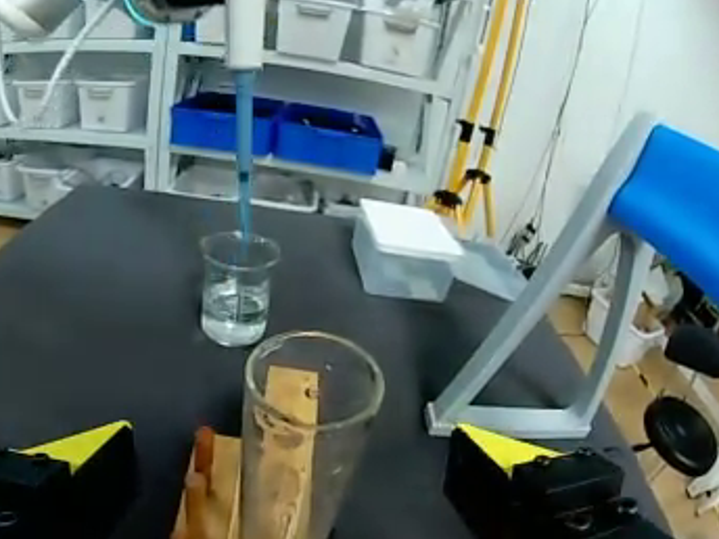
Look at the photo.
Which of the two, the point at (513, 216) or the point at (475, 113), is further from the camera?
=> That's the point at (513, 216).
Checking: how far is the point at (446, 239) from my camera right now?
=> Its depth is about 0.52 metres.
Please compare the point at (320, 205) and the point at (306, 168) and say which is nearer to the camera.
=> Pretty sure it's the point at (306, 168).
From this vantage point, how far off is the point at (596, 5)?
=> Roughly 1.95 metres from the viewpoint.
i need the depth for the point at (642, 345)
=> Roughly 1.85 metres from the viewpoint.
